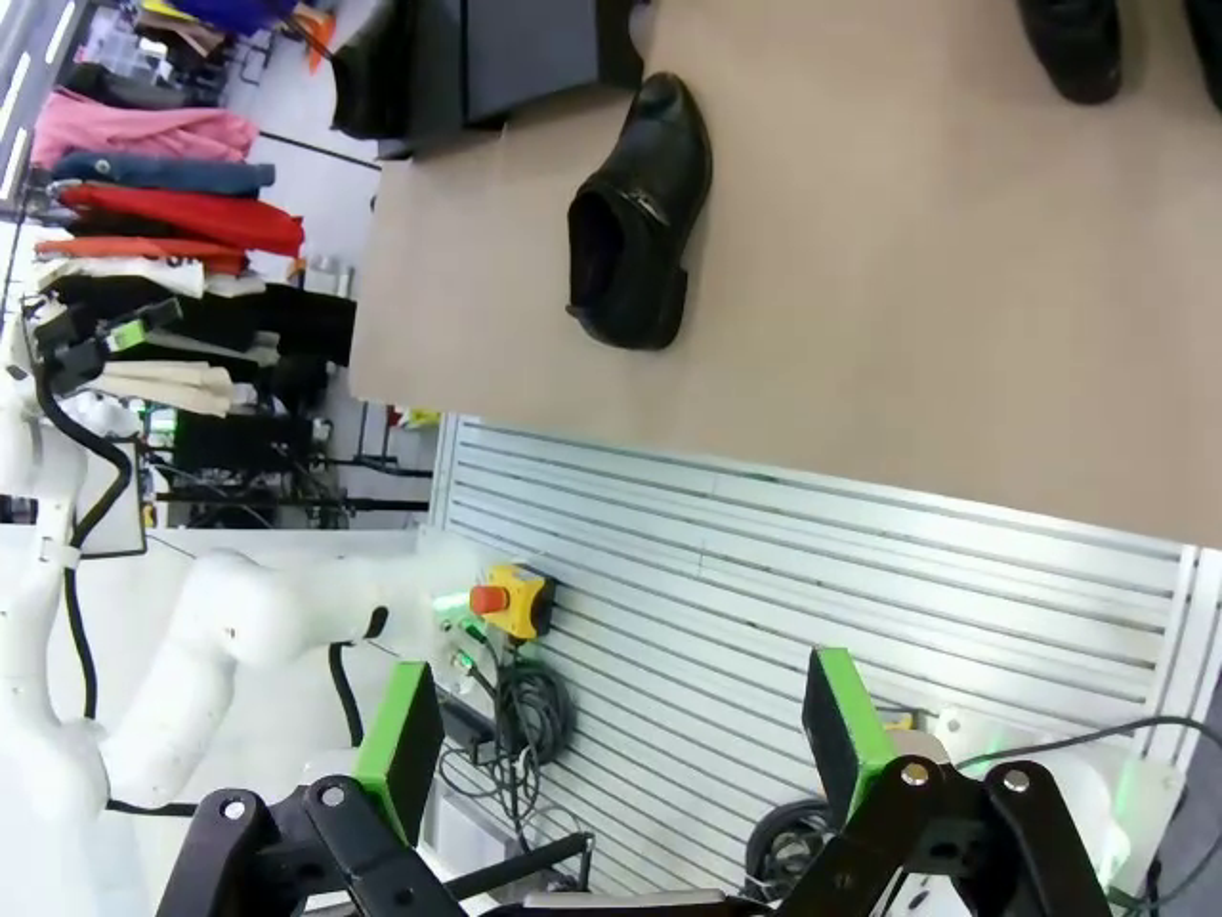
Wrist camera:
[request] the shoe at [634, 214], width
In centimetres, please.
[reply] Approx. 10.6 cm.
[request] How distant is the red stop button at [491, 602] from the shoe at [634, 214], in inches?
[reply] Approx. 19.9 in.
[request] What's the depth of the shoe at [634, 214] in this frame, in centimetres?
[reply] Approx. 53.9 cm.
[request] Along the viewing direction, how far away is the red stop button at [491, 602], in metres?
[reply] Approx. 0.840 m.
